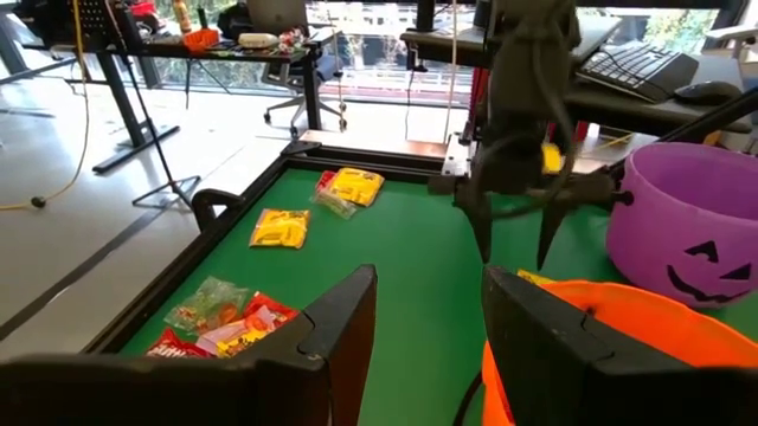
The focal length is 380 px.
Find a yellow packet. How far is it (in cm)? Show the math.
Location: (280, 230)
Endpoints: (255, 227), (305, 229)
Apparent size = √((305 - 255)² + (229 - 227)²) = 50 px
Actual size ≈ 7.3 cm
Depth = focal length × actual size / apparent size = 380 × 7.3 / 50 = 55.5 cm
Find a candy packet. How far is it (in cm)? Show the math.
Location: (209, 309)
Endpoints: (187, 330), (237, 287)
Apparent size = √((237 - 187)² + (330 - 287)²) = 66 px
Actual size ≈ 6.8 cm
Depth = focal length × actual size / apparent size = 380 × 6.8 / 66 = 39.2 cm
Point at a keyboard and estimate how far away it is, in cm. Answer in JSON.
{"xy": [643, 70], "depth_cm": 87.6}
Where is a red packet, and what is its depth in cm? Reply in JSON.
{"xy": [169, 348], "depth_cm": 36.8}
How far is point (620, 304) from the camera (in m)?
0.273
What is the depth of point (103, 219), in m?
2.029
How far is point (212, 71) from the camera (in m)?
3.439
